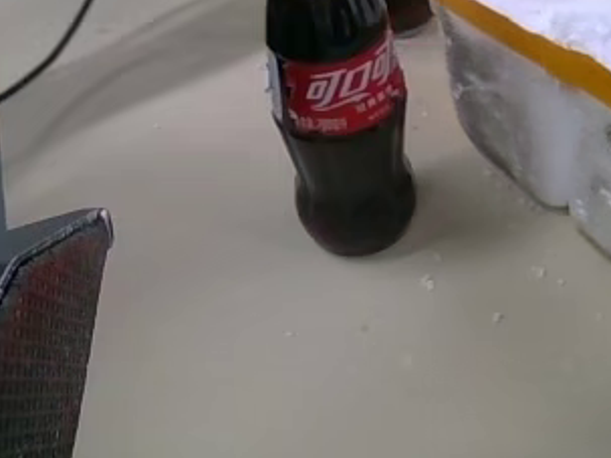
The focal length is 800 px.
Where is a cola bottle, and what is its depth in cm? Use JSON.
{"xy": [337, 91], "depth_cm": 30.4}
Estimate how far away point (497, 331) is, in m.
0.324
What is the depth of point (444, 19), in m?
0.346
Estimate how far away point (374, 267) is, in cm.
36.1
